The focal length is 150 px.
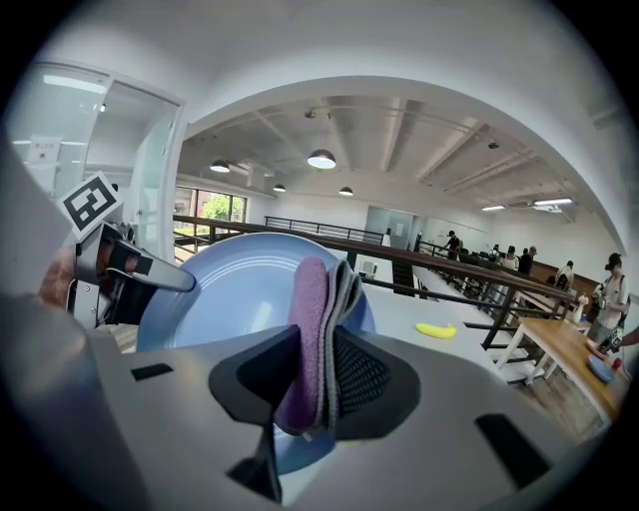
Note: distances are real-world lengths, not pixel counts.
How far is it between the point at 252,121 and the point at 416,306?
497.4cm

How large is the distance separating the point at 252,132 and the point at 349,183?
416.3cm

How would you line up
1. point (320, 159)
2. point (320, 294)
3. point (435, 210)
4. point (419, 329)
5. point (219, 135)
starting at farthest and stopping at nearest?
point (435, 210)
point (219, 135)
point (320, 159)
point (419, 329)
point (320, 294)

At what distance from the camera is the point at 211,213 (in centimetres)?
524.9

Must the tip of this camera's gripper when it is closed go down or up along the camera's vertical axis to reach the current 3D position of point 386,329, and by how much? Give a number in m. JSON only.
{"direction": "down", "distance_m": 0.221}

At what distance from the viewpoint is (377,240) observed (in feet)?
20.514

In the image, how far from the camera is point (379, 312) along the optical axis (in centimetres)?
59.7

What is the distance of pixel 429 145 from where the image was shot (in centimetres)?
309.8

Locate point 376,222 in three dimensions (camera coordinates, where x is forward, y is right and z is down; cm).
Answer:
(636.3, 253.0, -142.4)

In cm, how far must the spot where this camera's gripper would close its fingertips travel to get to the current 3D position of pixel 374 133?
495.4

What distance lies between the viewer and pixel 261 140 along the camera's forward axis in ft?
13.076

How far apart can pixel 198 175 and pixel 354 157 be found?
5441 mm

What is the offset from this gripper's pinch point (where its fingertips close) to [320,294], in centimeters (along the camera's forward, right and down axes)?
(0.3, 0.8, -2.3)

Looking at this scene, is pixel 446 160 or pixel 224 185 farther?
pixel 224 185

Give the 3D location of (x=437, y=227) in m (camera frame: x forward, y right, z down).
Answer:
(5.434, 5.035, -1.160)

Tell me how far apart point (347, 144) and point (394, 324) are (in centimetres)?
527.9

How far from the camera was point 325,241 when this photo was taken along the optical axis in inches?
38.58

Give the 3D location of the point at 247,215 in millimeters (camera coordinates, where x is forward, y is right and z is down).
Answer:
(6921, -3575, -1935)

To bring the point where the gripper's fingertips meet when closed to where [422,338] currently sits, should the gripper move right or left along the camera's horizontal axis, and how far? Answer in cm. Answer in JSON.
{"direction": "right", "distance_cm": 37.8}

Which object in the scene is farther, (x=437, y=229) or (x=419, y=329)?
(x=437, y=229)

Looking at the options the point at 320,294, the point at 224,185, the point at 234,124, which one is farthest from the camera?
the point at 224,185

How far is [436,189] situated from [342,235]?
4.532m

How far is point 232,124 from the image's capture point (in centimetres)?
286.7

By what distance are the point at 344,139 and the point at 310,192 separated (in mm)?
2972

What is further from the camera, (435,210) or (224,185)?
(435,210)

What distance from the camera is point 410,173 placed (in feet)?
16.563

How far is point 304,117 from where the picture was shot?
9.686 feet
